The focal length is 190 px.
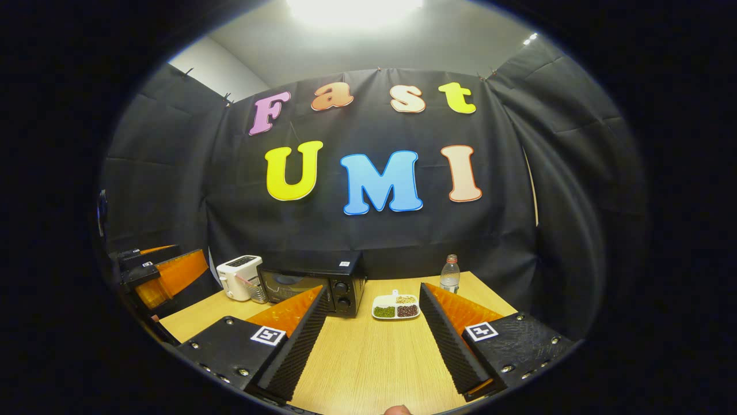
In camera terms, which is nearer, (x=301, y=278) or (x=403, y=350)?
(x=403, y=350)

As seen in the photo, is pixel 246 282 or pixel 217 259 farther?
pixel 217 259

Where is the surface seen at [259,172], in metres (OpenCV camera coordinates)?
(-0.599, -0.238, 0.846)

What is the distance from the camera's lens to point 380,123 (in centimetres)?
82.6

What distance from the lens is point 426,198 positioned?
0.765m

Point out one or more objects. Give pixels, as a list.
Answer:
- oven (314, 284)
- plastic water bottle (449, 274)

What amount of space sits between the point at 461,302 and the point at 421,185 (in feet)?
2.348

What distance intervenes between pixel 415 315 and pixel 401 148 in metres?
0.761

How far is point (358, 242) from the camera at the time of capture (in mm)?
783

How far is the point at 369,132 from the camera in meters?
0.824

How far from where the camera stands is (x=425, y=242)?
2.483 ft

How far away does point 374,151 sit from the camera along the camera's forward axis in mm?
807

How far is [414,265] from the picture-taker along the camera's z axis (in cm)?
76.2

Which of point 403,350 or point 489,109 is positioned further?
point 489,109

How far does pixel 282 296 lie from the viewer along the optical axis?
507 millimetres

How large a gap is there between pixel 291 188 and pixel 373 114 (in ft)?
1.944

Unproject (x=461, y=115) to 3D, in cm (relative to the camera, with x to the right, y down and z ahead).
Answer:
(48.7, -58.5, 78.0)

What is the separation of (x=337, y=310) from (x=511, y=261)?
802 millimetres
